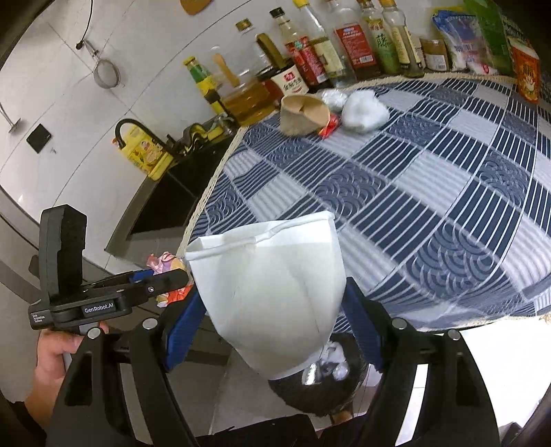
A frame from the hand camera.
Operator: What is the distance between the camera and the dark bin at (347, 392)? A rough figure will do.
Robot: Around 383 mm.
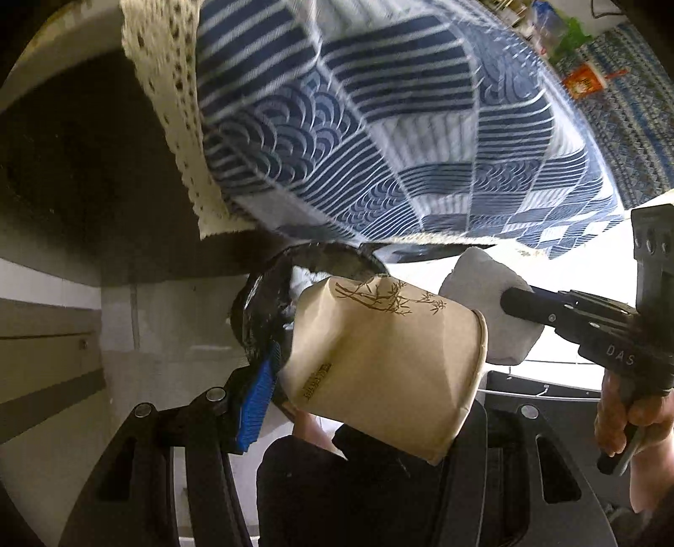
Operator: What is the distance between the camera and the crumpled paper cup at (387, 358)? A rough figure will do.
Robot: Around 81 mm.
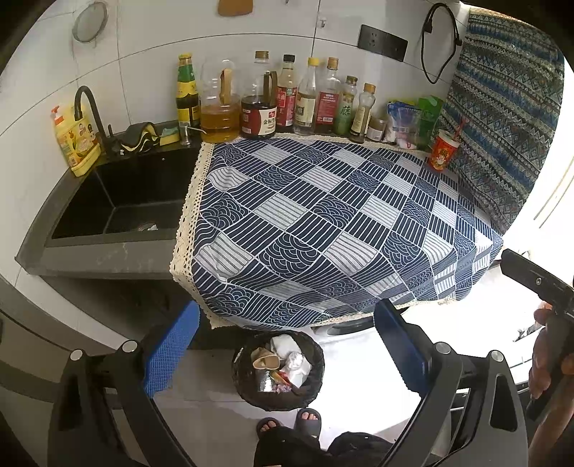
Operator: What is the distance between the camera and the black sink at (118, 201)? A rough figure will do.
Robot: Around 604 mm.
